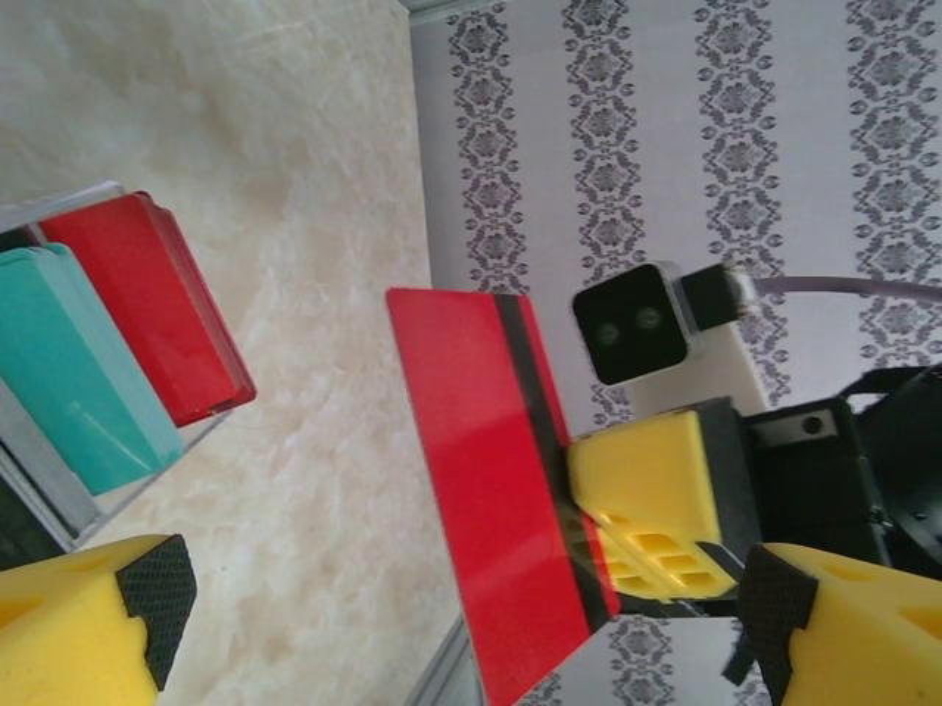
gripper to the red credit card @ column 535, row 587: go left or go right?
Easy: right.
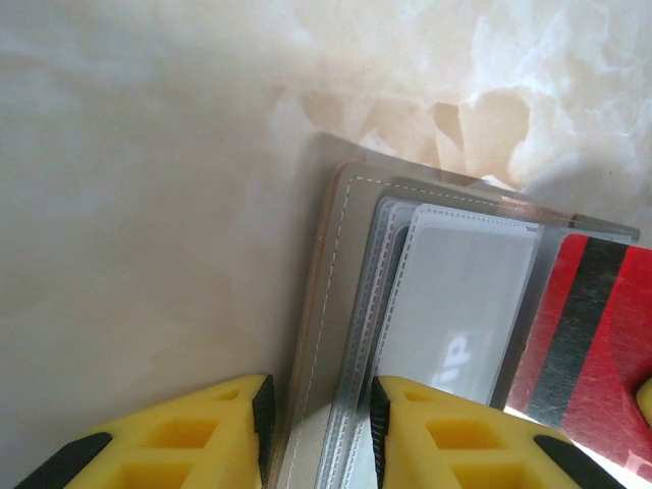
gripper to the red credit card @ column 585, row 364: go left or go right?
Easy: right.
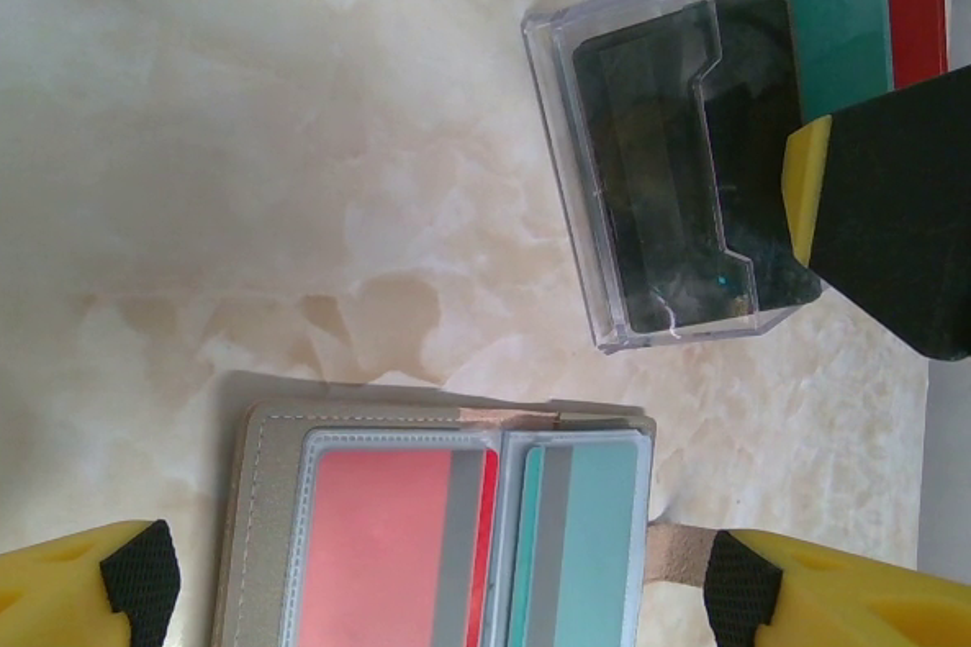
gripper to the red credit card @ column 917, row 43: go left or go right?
Easy: right.
